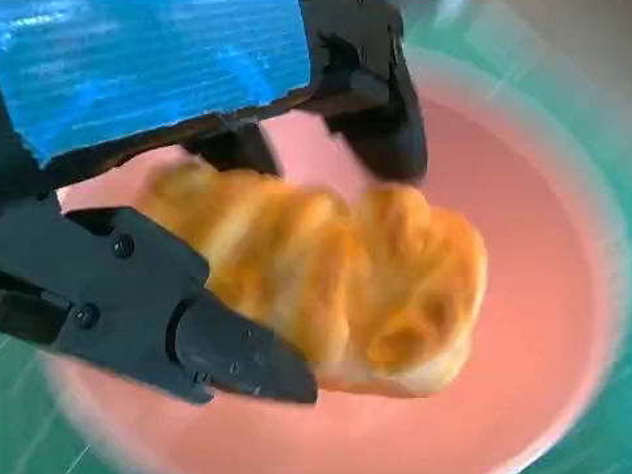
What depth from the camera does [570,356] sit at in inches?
6.40

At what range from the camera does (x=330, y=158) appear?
0.875 feet

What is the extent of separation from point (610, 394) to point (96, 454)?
0.239 metres

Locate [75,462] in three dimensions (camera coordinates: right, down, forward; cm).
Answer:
(-10.1, 9.5, 21.6)

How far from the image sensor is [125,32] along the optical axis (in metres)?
0.059

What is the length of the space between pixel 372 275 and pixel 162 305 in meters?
0.067

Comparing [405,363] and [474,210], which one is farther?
[474,210]

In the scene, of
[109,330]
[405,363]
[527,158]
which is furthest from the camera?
[527,158]

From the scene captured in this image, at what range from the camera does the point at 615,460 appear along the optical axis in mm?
226

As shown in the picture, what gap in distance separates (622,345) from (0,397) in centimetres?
30.4

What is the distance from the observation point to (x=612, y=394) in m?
0.247

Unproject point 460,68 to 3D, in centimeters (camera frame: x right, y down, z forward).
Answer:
(12.1, -14.0, 42.7)

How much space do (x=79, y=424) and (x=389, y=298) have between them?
0.546ft

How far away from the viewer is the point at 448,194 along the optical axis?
9.43 inches

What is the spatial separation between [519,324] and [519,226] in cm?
4.2

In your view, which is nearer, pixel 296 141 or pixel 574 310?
pixel 574 310

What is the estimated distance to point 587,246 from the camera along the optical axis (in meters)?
0.183

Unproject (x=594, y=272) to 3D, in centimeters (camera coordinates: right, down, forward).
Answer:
(9.6, 1.2, 17.6)

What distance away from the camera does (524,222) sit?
211 millimetres

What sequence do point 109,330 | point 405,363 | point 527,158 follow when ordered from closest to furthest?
point 109,330, point 405,363, point 527,158

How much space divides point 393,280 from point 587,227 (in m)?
0.093

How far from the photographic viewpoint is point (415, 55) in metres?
0.437
